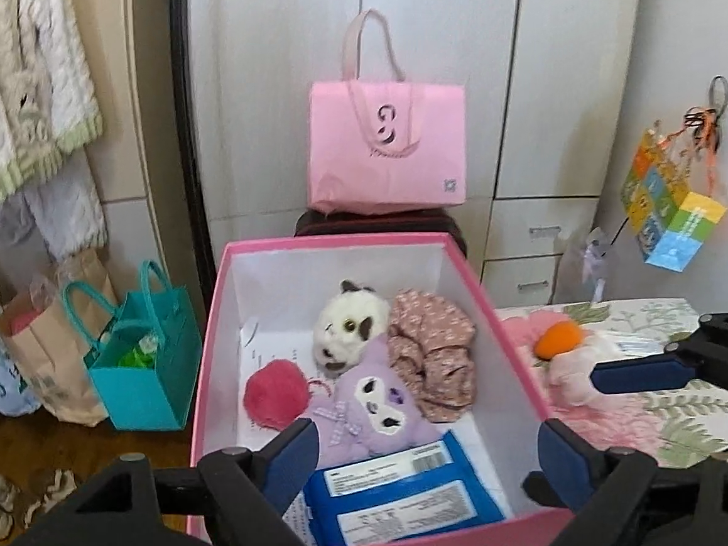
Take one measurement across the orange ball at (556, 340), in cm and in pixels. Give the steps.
Real size ≈ 5.5 cm
Edge pixels: (533, 352), (581, 328)
Size in the image = √((581 − 533)² + (352 − 328)²) = 54 px
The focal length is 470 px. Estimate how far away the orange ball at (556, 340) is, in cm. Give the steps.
Distance from the camera = focal length × real size ÷ size in the image = 470 × 5.5 ÷ 54 = 47.9 cm
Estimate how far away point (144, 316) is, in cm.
94.6
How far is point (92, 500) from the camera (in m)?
0.066
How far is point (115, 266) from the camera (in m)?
1.077
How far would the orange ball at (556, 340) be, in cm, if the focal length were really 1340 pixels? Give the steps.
Distance from the camera = focal length × real size ÷ size in the image = 1340 × 5.5 ÷ 54 = 136.5 cm
